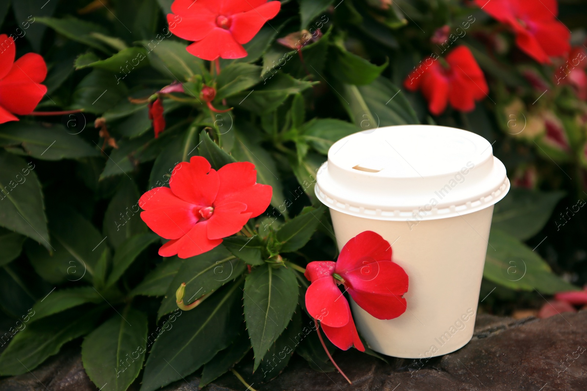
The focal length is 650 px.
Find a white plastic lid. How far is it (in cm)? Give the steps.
Location: (411, 174)
Opposite edges: (316, 176), (505, 172)
Size in pixels = √((505 − 316)² + (176 − 172)²) = 189 px
Physical size ≈ 8.1 cm
Depth = focal length × physical size ÷ size in pixels = 650 × 8.1 ÷ 189 = 27.9 cm
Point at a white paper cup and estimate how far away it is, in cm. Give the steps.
Location: (418, 225)
Opposite edges: (403, 126), (440, 353)
Size in pixels = √((440 − 403)² + (353 − 126)²) = 230 px
Physical size ≈ 10.2 cm
Depth = focal length × physical size ÷ size in pixels = 650 × 10.2 ÷ 230 = 28.8 cm
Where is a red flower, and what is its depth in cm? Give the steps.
Location: (203, 205)
Opposite edges: (149, 226), (270, 186)
Size in pixels = √((270 − 149)² + (226 − 186)²) = 127 px
Physical size ≈ 5.5 cm
Depth = focal length × physical size ÷ size in pixels = 650 × 5.5 ÷ 127 = 28.1 cm
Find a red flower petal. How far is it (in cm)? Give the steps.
Location: (377, 278)
Opposite edges: (342, 277), (407, 279)
Size in pixels = √((407 − 342)² + (279 − 277)²) = 65 px
Physical size ≈ 2.8 cm
Depth = focal length × physical size ÷ size in pixels = 650 × 2.8 ÷ 65 = 28.0 cm
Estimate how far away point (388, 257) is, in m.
0.28
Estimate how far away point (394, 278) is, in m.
0.28
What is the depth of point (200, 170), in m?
0.28
